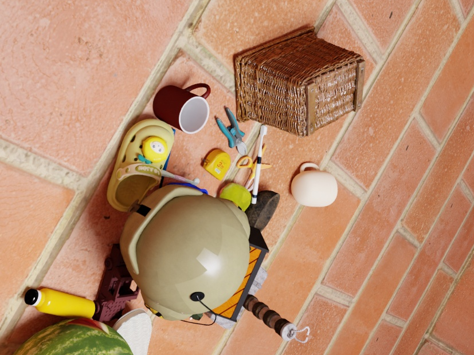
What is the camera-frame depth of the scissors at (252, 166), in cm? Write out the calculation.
Edges: (236, 165), (266, 147)
True span across the line of sight ≈ 8.6 cm
Apparent span = sqrt((266 - 236)^2 + (165 - 147)^2) = 35 px
Focal length ≈ 530 px
Distance = focal length * true span / apparent span = 530 * 8.6 / 35 = 130.2 cm
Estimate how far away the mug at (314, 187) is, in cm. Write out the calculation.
Edges: (290, 185), (337, 185)
True span across the line of sight ≈ 12.6 cm
Apparent span = 337 - 290 = 47 px
Distance = focal length * true span / apparent span = 530 * 12.6 / 47 = 142.1 cm
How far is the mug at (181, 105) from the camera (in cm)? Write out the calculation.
Edges: (152, 108), (209, 108)
True span across the line of sight ≈ 10.9 cm
Apparent span = 209 - 152 = 57 px
Distance = focal length * true span / apparent span = 530 * 10.9 / 57 = 101.4 cm
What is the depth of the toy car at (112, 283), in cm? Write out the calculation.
Edges: (118, 243), (98, 321)
True span across the line of sight ≈ 16.3 cm
Apparent span = sqrt((118 - 98)^2 + (321 - 243)^2) = 81 px
Distance = focal length * true span / apparent span = 530 * 16.3 / 81 = 106.7 cm
